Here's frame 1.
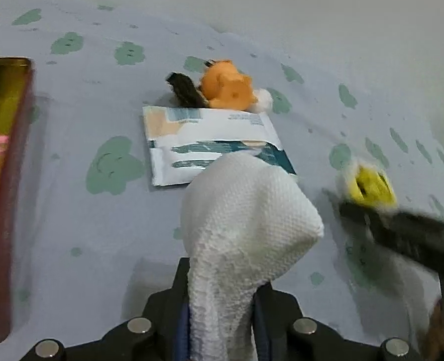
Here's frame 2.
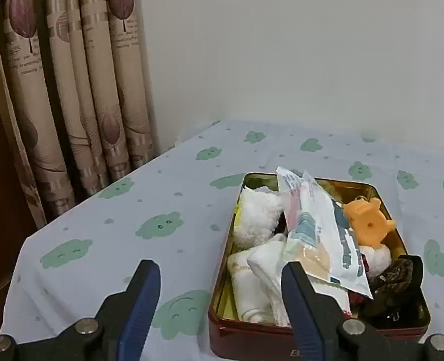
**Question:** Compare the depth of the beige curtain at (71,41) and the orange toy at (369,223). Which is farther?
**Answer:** The beige curtain lies farther out.

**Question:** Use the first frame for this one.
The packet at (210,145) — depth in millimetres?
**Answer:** The packet at (210,145) sits about 273 millimetres away.

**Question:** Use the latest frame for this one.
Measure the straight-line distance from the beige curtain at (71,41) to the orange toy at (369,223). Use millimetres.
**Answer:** About 731 millimetres.

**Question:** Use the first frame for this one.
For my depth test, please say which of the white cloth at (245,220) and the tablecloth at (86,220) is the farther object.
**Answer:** That would be the tablecloth.

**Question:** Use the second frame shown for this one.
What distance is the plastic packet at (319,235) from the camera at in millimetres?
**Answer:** Roughly 240 millimetres.

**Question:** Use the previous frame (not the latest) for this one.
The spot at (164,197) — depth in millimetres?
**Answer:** Its depth is about 245 millimetres.

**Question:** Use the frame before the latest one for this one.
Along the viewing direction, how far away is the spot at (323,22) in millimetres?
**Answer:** I'd estimate 500 millimetres.

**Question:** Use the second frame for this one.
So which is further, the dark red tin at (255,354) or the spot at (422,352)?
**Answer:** The dark red tin at (255,354), by depth.

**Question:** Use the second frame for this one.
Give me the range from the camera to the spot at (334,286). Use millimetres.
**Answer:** It's roughly 217 millimetres from the lens.

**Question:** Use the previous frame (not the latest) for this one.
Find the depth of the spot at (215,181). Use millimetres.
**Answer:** 108 millimetres from the camera.

